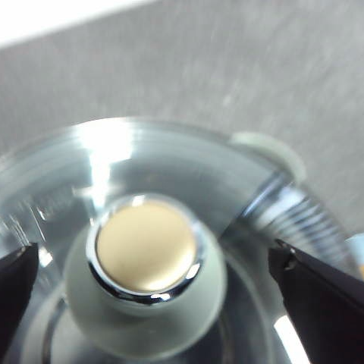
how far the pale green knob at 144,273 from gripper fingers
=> 0.4 inches
